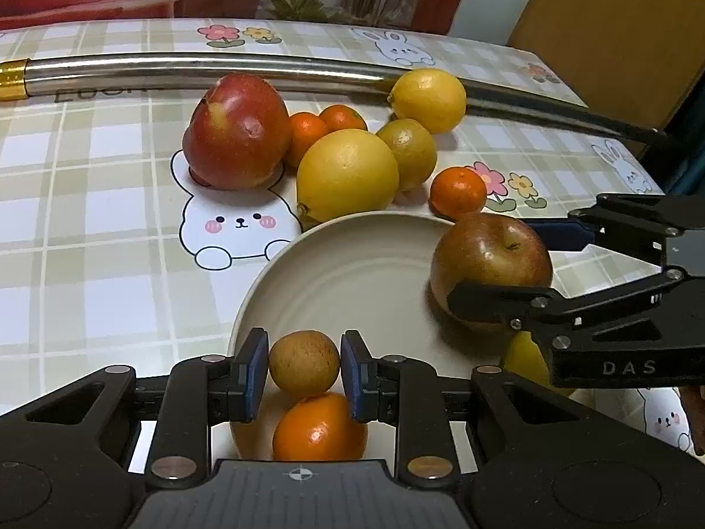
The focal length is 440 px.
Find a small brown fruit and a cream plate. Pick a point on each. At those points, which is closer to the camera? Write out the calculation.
Small brown fruit: pixel (304, 363), depth ≈ 14.3 cm
Cream plate: pixel (345, 263), depth ≈ 22.9 cm
Compare the depths: 14.3 < 22.9
Answer: small brown fruit
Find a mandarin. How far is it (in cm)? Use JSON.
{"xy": [319, 429], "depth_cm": 13.8}
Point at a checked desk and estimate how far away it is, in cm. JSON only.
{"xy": [19, 251], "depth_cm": 19.9}
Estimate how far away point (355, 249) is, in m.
0.232
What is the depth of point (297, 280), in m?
0.211
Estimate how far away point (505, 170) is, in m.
0.343
